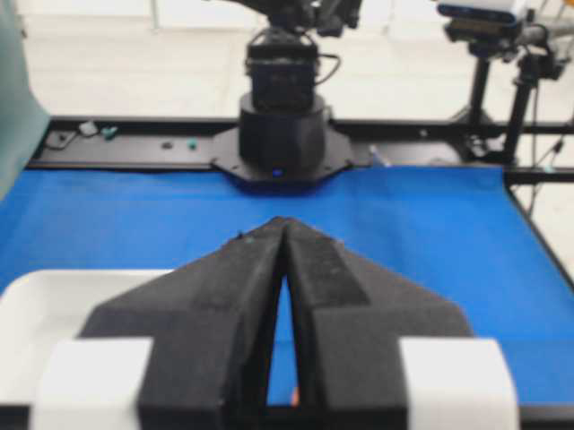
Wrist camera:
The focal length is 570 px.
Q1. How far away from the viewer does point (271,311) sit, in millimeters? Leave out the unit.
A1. 134

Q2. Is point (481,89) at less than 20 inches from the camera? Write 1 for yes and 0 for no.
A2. 0

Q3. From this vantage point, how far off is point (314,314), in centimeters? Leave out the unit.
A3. 8.4

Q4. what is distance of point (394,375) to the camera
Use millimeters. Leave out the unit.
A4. 73

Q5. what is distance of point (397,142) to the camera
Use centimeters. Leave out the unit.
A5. 93.1

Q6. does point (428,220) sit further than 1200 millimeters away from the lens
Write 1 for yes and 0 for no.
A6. 0

